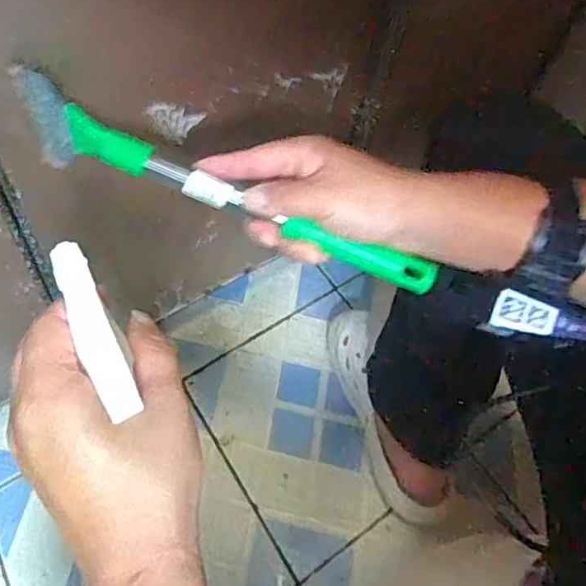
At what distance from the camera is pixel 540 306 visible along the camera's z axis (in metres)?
0.387

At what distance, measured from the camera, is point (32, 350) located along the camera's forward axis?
0.863 ft

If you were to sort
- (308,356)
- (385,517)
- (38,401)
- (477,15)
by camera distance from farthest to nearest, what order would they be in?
1. (308,356)
2. (385,517)
3. (477,15)
4. (38,401)

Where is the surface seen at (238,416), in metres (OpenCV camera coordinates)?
(-0.082, 0.169, 0.843)

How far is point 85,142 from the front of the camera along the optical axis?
375mm

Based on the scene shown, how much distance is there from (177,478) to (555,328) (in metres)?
0.259

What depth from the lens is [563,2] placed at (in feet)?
2.285

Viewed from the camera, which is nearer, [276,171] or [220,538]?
[276,171]

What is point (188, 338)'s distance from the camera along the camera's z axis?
889 mm

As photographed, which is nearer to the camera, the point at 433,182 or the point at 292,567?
the point at 433,182

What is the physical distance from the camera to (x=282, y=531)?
0.786 m

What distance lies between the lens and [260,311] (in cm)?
92.0

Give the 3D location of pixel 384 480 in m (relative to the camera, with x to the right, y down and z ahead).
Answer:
(0.116, 0.241, 0.828)

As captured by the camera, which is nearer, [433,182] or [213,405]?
[433,182]

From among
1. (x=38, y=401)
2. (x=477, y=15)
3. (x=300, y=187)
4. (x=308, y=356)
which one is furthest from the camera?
(x=308, y=356)

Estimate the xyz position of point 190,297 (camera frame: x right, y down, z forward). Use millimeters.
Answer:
(-147, 3, 798)

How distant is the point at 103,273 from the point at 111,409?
20.80 inches

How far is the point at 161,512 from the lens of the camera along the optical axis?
25.3 centimetres

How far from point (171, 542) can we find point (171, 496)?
0.017 meters

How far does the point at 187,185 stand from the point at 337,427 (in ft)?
1.819

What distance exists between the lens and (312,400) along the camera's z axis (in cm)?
87.0

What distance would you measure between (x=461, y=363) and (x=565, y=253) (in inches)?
14.02

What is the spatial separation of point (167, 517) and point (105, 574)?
1.26 inches
